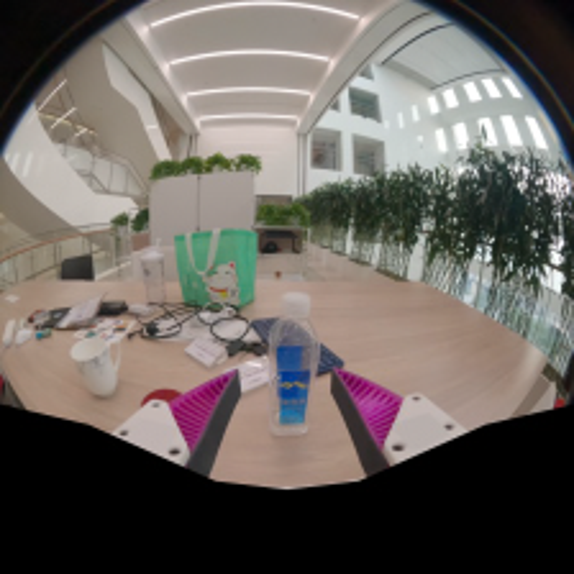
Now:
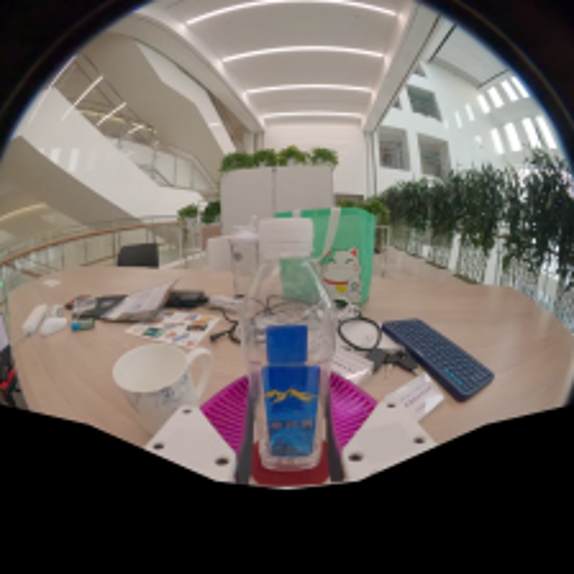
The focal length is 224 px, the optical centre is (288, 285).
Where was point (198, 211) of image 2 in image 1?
[129, 219]
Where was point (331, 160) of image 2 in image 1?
[255, 165]
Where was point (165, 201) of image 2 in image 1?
[100, 208]
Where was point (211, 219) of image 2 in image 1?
[140, 226]
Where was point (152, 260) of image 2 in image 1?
[88, 273]
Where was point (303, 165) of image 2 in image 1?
[227, 171]
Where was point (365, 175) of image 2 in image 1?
[295, 176]
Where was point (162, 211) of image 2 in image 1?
[98, 219]
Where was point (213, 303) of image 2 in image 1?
[131, 310]
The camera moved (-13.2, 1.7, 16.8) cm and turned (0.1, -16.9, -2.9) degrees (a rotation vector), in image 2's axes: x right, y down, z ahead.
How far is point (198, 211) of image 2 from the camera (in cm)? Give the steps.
Same point in image 1: (129, 219)
Lens distortion: too large to triangulate
Depth ≈ 314.0 cm
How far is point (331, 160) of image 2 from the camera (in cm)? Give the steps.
Same point in image 1: (255, 165)
Lens distortion: too large to triangulate
Depth ≈ 264.1 cm
